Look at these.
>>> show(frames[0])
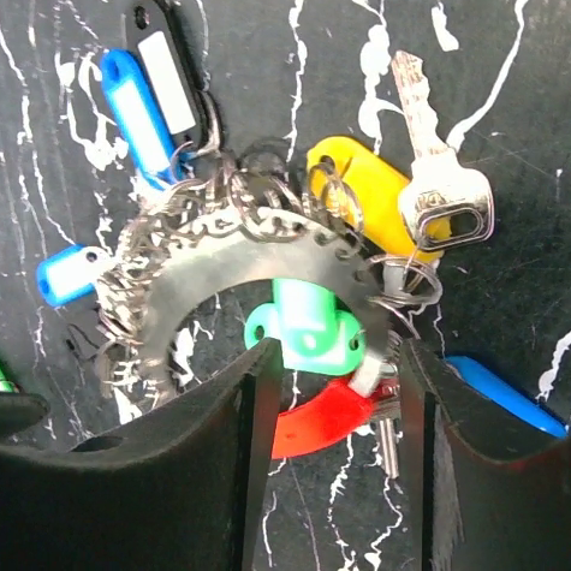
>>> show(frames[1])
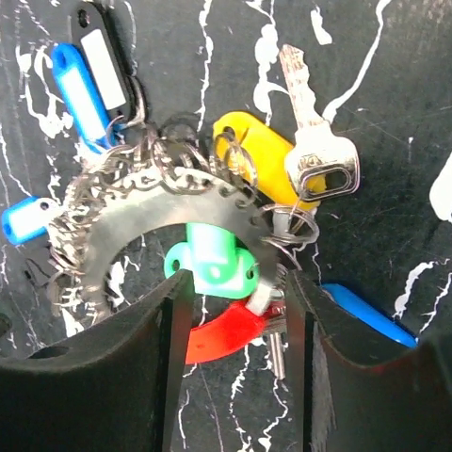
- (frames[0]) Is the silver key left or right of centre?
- right
